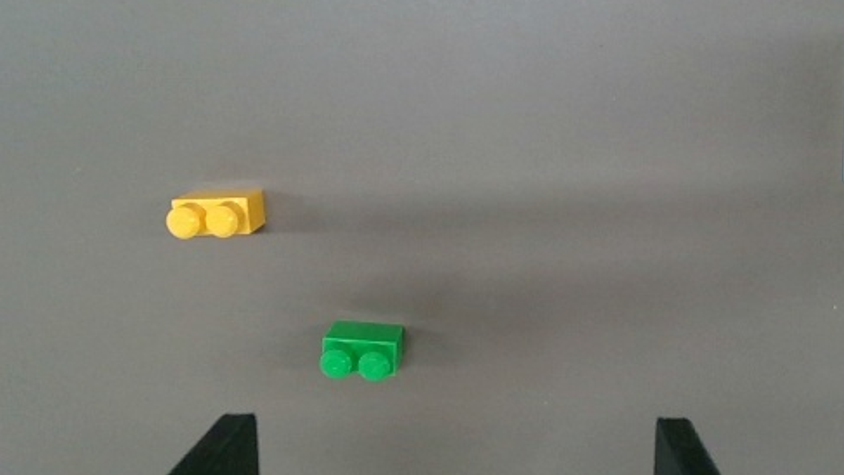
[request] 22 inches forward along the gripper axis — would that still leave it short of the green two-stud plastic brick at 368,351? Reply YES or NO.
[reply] NO.
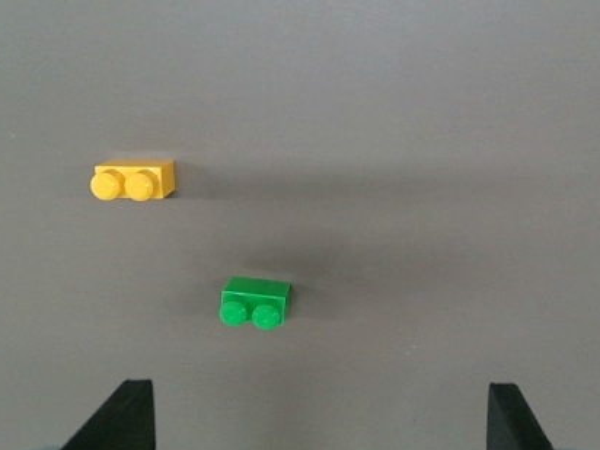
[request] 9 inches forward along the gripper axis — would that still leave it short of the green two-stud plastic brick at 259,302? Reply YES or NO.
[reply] YES.
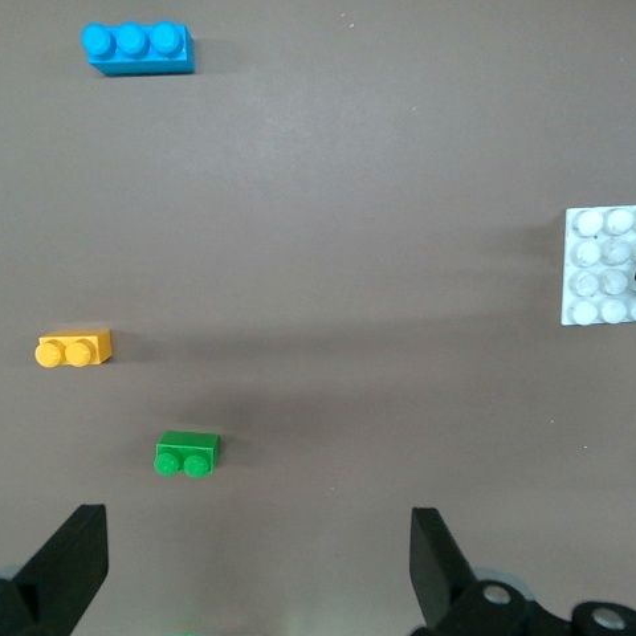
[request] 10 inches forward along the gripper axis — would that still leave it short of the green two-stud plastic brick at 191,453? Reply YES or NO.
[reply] YES.
